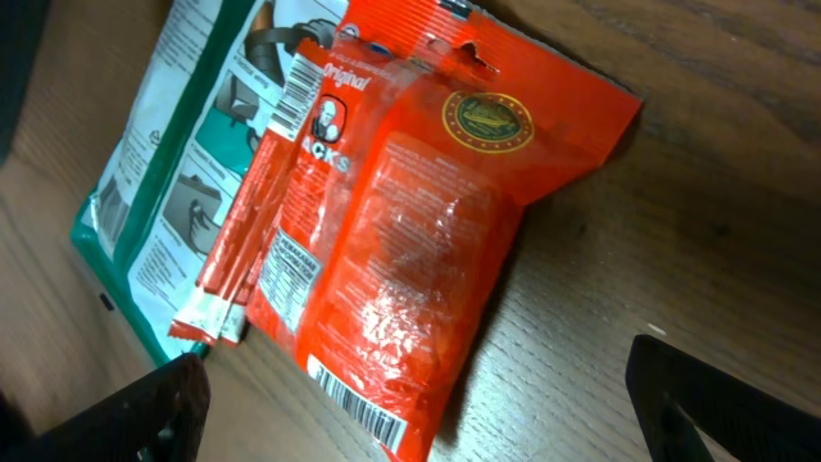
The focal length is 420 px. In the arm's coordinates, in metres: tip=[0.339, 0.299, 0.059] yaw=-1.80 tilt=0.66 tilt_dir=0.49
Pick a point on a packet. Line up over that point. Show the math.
Packet: at (445, 145)
Going straight down, the gripper lands at: (473, 342)
Offset right in the image ≈ -0.002 m
Offset up in the image ≈ 0.061 m
Image right, in the arm's axes = (cos(yaw), sin(yaw)) = (cos(-1.80), sin(-1.80)) = (-0.227, -0.974)
Image up, in the arm's axes = (-sin(yaw), cos(yaw)) = (0.974, -0.227)
Move = offset right × image right + offset up × image up = -0.002 × (-0.227, -0.974) + 0.061 × (0.974, -0.227) = (0.060, -0.012) m
Goal = tip + move = (0.339, 0.299) + (0.060, -0.012) = (0.399, 0.287) m
Length of the move = √(0.060² + (-0.012)²) = 0.061 m
Lined up before moving (within 0.02 m)? 0.061 ≥ 0.02, so no
